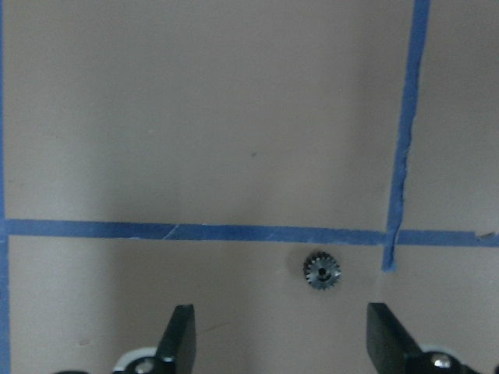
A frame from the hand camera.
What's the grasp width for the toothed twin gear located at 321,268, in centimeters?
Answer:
2.1
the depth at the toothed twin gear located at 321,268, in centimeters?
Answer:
22.7
